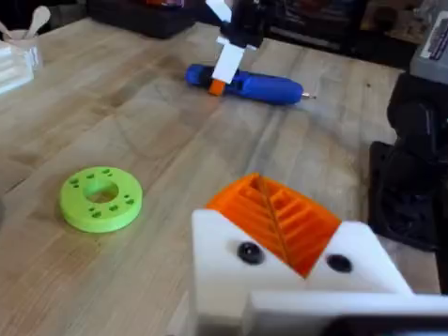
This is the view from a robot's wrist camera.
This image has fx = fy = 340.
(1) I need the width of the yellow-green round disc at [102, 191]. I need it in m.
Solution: Looks like 0.086 m.
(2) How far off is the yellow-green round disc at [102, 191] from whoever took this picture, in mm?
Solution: Approximately 385 mm.
